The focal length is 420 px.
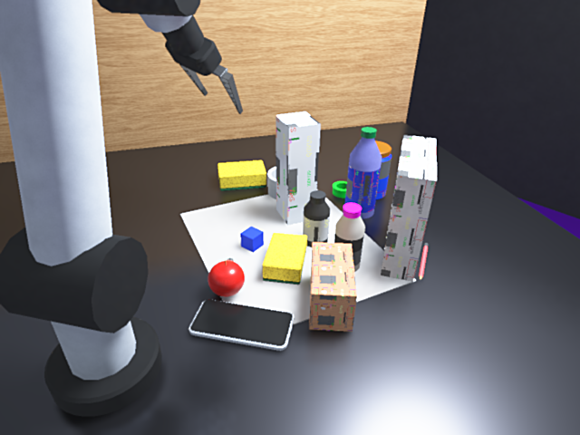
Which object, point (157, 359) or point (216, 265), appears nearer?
point (157, 359)

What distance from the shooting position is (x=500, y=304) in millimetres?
706

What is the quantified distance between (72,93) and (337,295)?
1.365ft

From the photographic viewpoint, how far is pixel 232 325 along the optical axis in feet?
2.111

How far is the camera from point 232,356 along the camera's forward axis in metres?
0.608

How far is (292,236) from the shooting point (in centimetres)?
79.5

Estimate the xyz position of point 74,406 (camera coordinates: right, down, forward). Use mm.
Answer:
(-263, 231, 514)

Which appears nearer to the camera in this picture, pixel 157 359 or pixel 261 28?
pixel 157 359

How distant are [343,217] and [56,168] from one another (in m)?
0.449

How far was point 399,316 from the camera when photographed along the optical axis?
0.678 m

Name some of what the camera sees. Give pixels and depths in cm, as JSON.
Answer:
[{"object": "box", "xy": [332, 287], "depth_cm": 62.1}, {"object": "sponge", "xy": [285, 258], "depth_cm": 73.7}]

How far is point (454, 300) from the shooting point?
0.712 meters

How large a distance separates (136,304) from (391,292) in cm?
41.9

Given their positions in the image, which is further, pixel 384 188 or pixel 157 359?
pixel 384 188

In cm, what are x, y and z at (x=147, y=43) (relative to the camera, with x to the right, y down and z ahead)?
(-36.8, -44.7, 108.5)

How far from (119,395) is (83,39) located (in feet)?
1.338

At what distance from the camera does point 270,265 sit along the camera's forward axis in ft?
2.367

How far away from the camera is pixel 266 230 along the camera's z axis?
87.4cm
